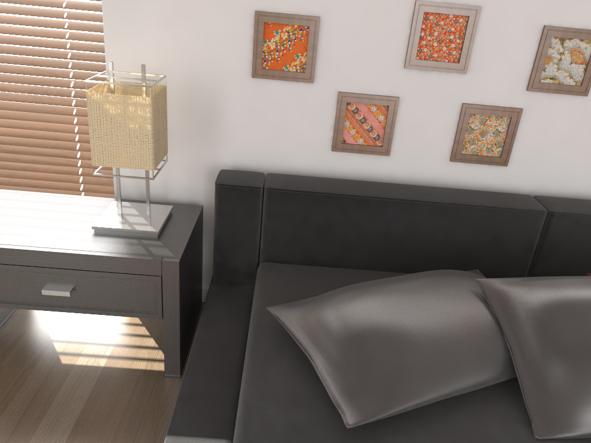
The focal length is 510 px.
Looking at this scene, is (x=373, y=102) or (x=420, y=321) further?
(x=373, y=102)

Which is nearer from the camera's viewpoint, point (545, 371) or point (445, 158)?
point (545, 371)

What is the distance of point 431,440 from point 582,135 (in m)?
1.21

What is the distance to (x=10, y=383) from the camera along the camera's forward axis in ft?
5.02

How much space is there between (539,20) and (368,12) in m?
0.53

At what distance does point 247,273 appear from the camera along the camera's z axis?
175cm

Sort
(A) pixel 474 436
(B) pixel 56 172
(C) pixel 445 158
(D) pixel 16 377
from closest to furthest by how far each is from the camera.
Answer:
(A) pixel 474 436, (D) pixel 16 377, (C) pixel 445 158, (B) pixel 56 172

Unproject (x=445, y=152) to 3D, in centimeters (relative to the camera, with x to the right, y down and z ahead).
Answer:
(51, -24, 176)

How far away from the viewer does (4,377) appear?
1.55m

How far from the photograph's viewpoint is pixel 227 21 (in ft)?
5.19

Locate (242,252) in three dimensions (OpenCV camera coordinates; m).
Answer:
(-0.18, 0.10, 1.71)

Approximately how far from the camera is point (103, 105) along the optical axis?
139cm

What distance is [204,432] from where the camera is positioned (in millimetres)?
1197

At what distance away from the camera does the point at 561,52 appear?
1.61 m

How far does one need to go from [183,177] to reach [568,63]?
1.32 m

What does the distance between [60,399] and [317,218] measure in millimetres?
937

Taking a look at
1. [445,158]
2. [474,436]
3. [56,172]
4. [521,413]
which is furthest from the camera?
[56,172]

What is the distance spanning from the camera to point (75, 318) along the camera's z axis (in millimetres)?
1835

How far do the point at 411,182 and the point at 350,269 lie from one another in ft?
1.27

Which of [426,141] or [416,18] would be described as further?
[426,141]

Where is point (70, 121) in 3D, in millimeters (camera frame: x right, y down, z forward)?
(-876, -390, 1994)

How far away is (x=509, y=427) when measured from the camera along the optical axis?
1131 millimetres

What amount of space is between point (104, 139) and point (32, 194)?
1.67 feet
